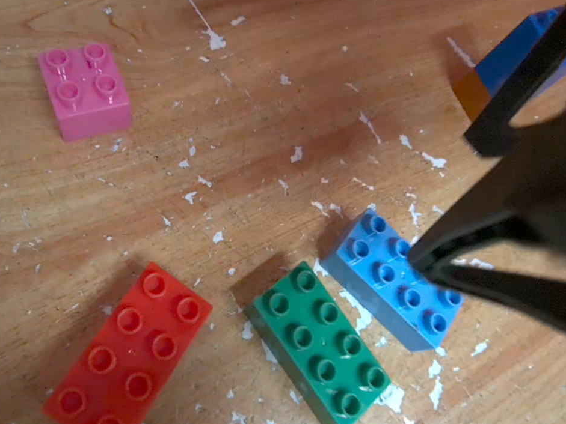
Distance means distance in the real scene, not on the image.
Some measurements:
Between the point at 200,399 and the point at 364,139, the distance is 162 mm.
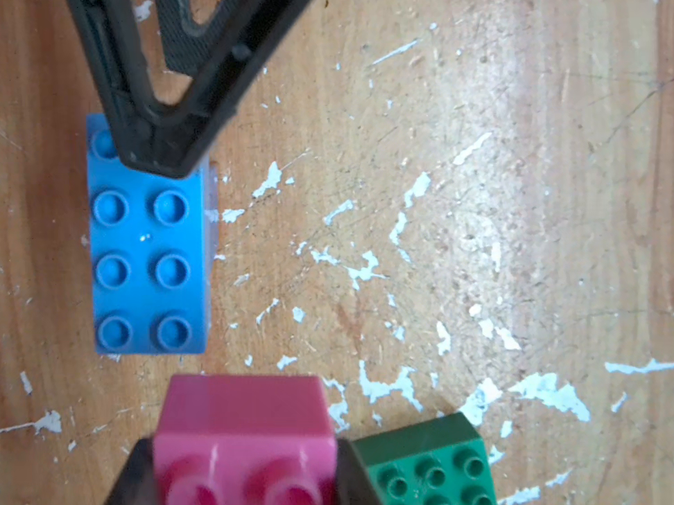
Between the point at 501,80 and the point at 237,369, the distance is 166 mm.
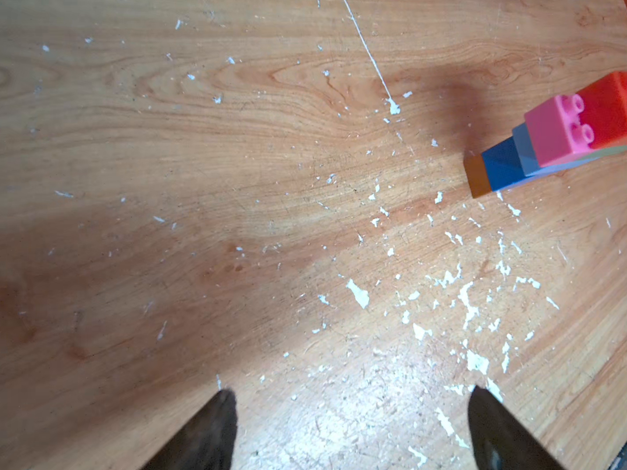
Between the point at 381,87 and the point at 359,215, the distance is 102 mm.
